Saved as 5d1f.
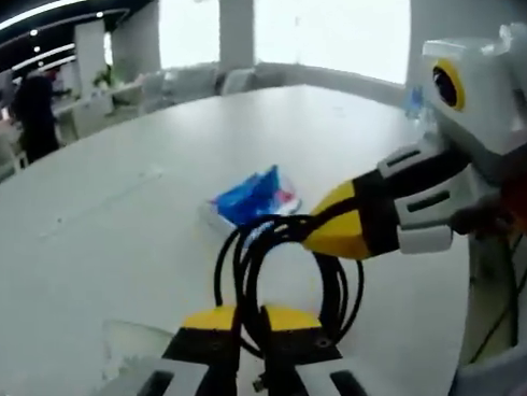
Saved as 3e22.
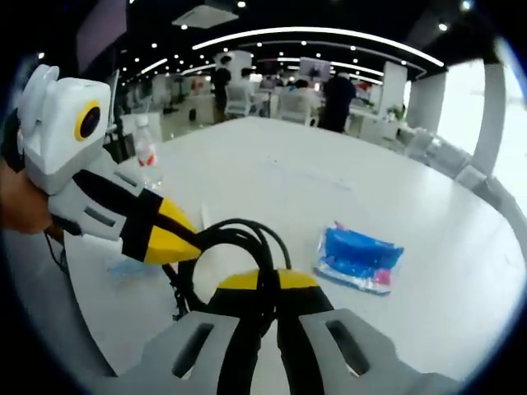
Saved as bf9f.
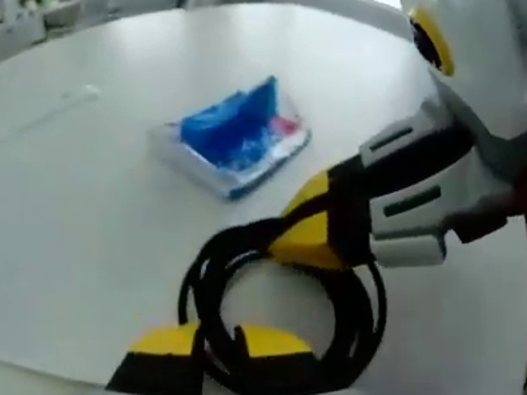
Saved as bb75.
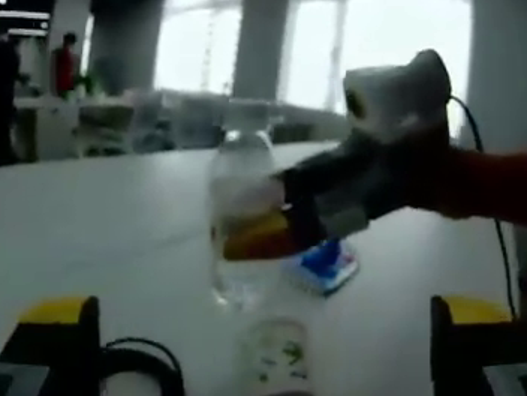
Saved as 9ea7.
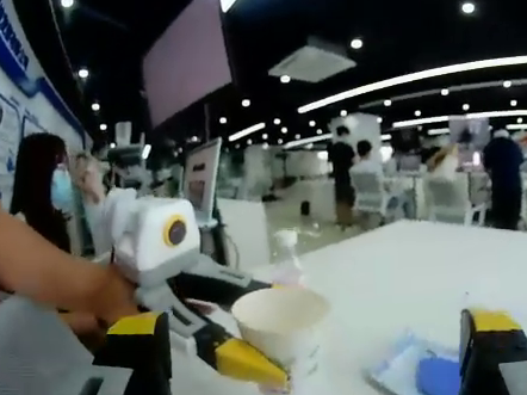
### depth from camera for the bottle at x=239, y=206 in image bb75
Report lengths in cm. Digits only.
21.8

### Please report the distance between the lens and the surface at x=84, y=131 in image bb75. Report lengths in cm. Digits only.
284.9

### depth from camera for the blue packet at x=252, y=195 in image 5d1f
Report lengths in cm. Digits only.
32.1

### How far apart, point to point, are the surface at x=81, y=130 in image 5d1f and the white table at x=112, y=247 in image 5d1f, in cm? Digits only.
286.2

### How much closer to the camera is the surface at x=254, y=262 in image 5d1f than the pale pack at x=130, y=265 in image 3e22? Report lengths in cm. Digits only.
4.1

